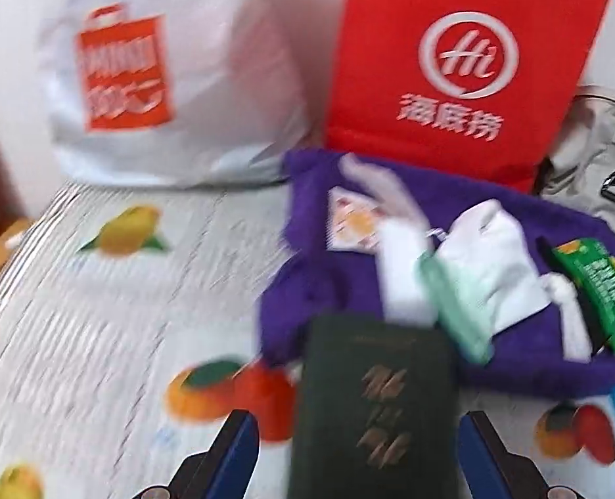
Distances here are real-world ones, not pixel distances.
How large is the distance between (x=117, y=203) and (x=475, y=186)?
344mm

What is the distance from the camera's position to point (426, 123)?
0.361 m

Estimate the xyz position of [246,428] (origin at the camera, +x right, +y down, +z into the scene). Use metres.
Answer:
(-0.018, 0.048, 0.102)

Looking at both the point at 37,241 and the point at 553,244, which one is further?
the point at 553,244

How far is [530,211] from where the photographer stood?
0.376m

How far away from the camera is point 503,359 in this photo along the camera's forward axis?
0.224 metres

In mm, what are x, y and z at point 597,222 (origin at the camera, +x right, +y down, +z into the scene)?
(319, -44, 367)

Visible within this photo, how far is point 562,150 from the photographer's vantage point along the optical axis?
381 mm

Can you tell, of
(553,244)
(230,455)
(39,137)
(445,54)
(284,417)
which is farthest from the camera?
(39,137)

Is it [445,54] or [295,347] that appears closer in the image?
[295,347]

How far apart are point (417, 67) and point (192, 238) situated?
0.796 feet

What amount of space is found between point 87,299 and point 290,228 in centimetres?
16.5

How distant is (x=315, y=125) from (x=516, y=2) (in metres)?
0.234

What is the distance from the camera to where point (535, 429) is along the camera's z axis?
0.225 m

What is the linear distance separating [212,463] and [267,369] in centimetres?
16.4

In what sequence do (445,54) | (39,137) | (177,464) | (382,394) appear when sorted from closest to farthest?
(382,394) < (177,464) < (445,54) < (39,137)

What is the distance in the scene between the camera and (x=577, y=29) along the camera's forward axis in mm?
264

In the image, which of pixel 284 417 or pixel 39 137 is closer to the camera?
pixel 284 417

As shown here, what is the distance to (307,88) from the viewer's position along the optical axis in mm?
412

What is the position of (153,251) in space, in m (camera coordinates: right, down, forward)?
(-0.126, -0.002, 0.313)

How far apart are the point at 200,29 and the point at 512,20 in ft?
0.816

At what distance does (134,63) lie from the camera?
25.6cm

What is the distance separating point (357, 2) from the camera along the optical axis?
0.971 feet
